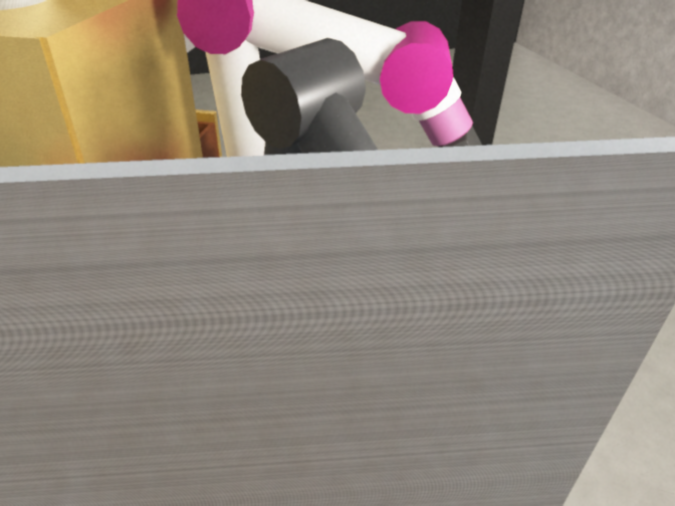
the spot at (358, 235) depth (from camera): 364 millimeters.
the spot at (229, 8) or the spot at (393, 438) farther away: The spot at (229, 8).
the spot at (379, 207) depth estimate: 352 millimeters.
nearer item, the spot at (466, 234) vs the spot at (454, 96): The spot at (466, 234).
